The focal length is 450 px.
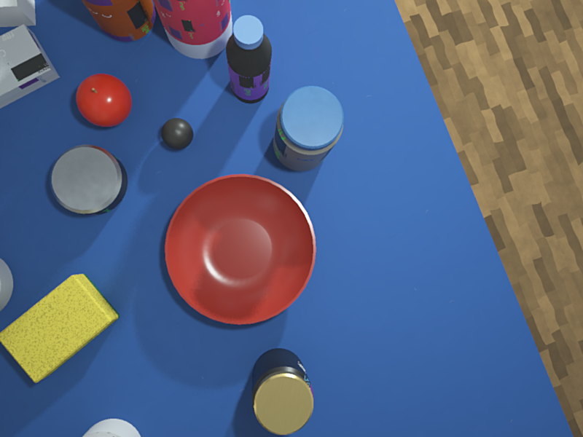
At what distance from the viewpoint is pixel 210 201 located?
57.2 cm

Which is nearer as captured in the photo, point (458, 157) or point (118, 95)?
point (118, 95)

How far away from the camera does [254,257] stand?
0.585 m

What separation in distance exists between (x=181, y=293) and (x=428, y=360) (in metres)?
0.333

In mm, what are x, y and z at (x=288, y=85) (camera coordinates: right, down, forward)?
(-3, -180, 610)

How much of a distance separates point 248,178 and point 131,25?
0.238m

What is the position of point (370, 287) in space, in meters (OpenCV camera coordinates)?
(0.105, 0.091, 0.598)

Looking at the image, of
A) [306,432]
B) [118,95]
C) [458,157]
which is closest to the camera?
[118,95]

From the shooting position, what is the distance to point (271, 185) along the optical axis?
0.561m

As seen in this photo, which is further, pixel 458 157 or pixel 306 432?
pixel 458 157

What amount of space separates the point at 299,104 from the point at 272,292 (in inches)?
9.33

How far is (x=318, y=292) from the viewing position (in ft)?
1.942

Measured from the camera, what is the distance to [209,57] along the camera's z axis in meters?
0.603

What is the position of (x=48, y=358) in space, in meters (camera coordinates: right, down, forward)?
(-0.283, 0.163, 0.524)

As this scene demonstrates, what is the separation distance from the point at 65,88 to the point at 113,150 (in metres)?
0.102

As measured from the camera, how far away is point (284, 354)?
54.4cm

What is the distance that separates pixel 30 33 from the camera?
1.863ft

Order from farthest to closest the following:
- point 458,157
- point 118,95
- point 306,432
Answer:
point 458,157
point 306,432
point 118,95

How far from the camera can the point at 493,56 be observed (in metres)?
1.566

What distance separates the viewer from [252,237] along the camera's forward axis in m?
0.587

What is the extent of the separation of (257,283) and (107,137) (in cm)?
27.2

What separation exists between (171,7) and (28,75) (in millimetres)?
217
